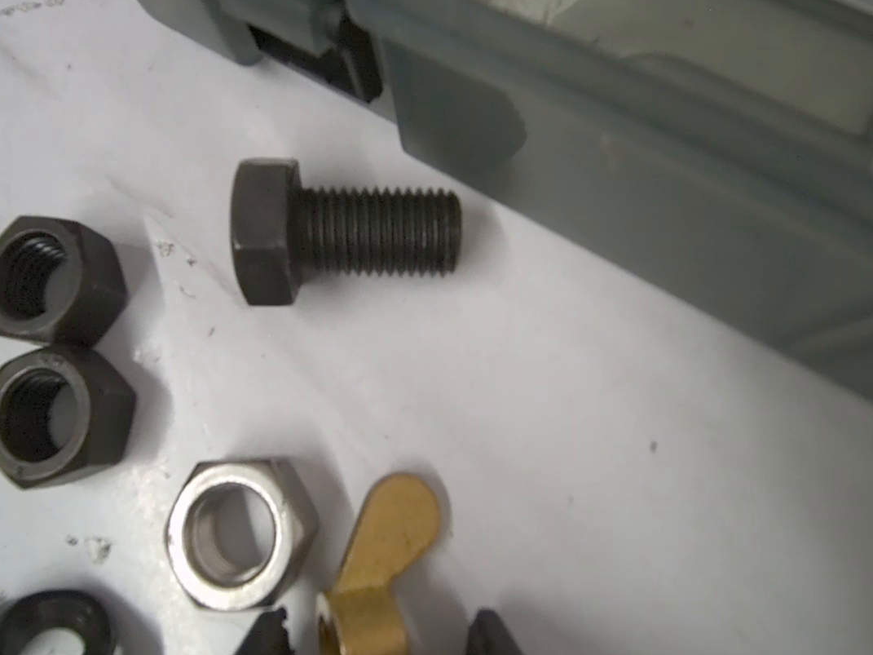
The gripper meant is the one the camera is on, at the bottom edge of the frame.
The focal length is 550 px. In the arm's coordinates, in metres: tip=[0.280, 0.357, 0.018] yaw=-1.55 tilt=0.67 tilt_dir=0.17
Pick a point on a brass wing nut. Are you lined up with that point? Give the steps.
Brass wing nut: pixel (388, 612)
Spot straight below the gripper: (364, 641)
Gap right in the image: about 0.005 m
Gap up in the image: about 0.006 m
Image right, in the arm's axes = (cos(yaw), sin(yaw)) = (cos(-1.55), sin(-1.55)) = (0.021, -1.000)
Image up, in the arm's axes = (-sin(yaw), cos(yaw)) = (1.000, 0.021)
Move = gap right * image right + gap up * image up = 0.005 * (0.021, -1.000) + 0.006 * (1.000, 0.021) = (0.006, -0.005) m
Target = tip + move = (0.280, 0.357) + (0.006, -0.005) = (0.286, 0.352) m
Length of the move = sqrt(0.006^2 + (-0.005)^2) = 0.008 m
Lined up (within 0.02 m)? 0.008 < 0.02, so yes
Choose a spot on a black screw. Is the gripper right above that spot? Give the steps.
Black screw: pixel (345, 232)
Spot straight below the gripper: (364, 641)
Gap right in the image: about -0.002 m
Gap up in the image: about 0.066 m
Image right, in the arm's axes = (cos(yaw), sin(yaw)) = (cos(-1.55), sin(-1.55)) = (0.021, -1.000)
Image up, in the arm's axes = (-sin(yaw), cos(yaw)) = (1.000, 0.021)
Move = gap right * image right + gap up * image up = -0.002 * (0.021, -1.000) + 0.066 * (1.000, 0.021) = (0.066, 0.003) m
Target = tip + move = (0.280, 0.357) + (0.066, 0.003) = (0.346, 0.360) m
Length of the move = sqrt(0.066^2 + 0.003^2) = 0.066 m
Lined up (within 0.02 m)? 0.066 >= 0.02, so no
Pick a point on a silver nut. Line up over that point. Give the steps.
Silver nut: pixel (239, 533)
Spot straight below the gripper: (364, 641)
Gap right in the image: about -0.026 m
Gap up in the image: about 0.016 m
Image right, in the arm's axes = (cos(yaw), sin(yaw)) = (cos(-1.55), sin(-1.55)) = (0.021, -1.000)
Image up, in the arm's axes = (-sin(yaw), cos(yaw)) = (1.000, 0.021)
Move = gap right * image right + gap up * image up = -0.026 * (0.021, -1.000) + 0.016 * (1.000, 0.021) = (0.015, 0.026) m
Target = tip + move = (0.280, 0.357) + (0.015, 0.026) = (0.295, 0.383) m
Length of the move = sqrt(0.015^2 + 0.026^2) = 0.030 m
Lined up to begin with (within 0.02 m)? 0.030 >= 0.02, so no
